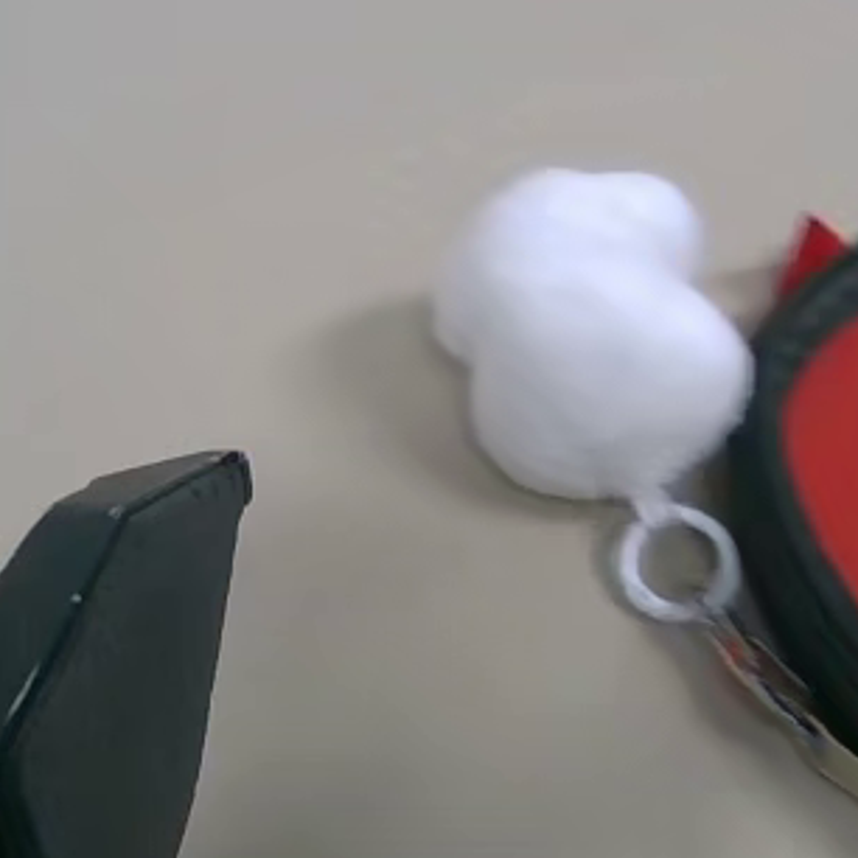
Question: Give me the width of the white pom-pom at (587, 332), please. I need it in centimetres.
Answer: 4.4 centimetres

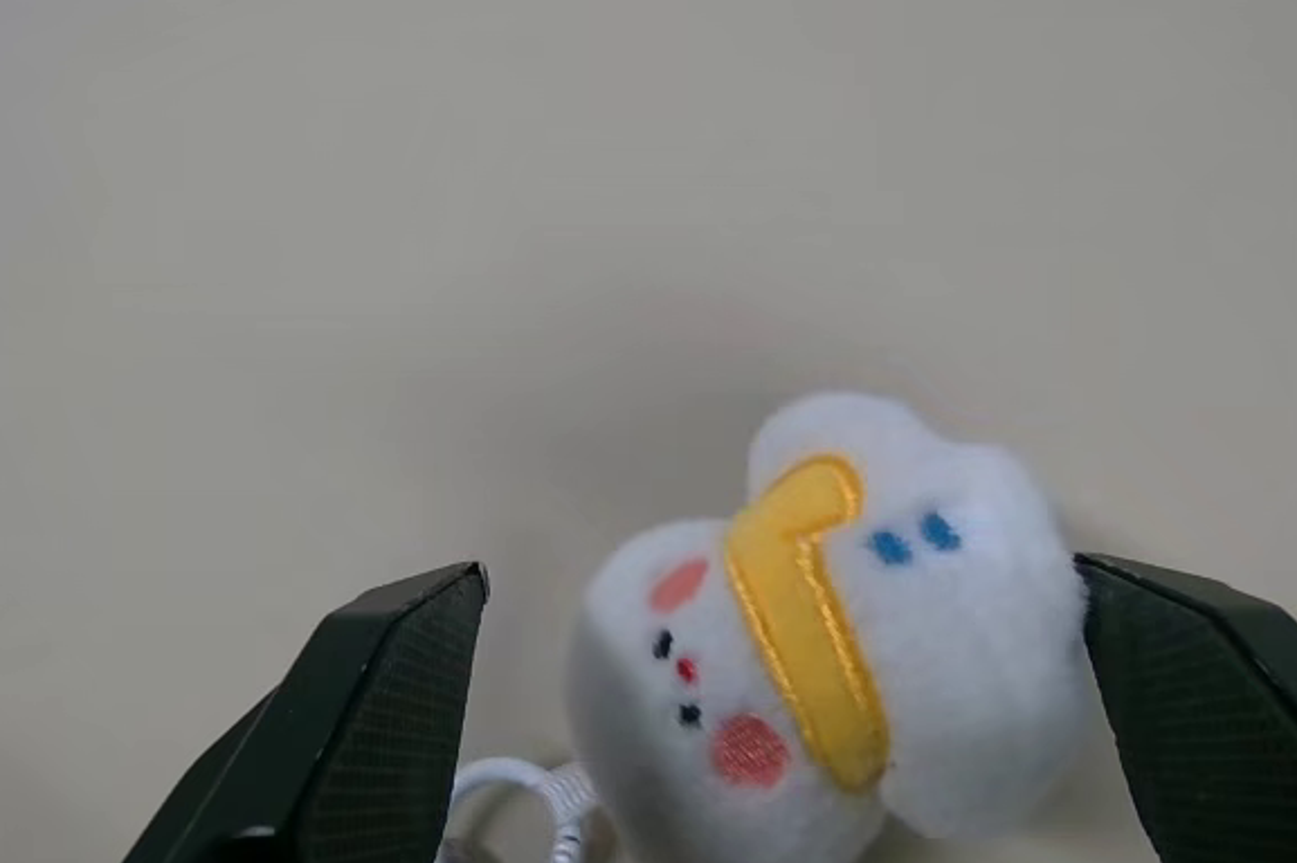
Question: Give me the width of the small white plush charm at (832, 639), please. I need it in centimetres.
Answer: 6.0 centimetres

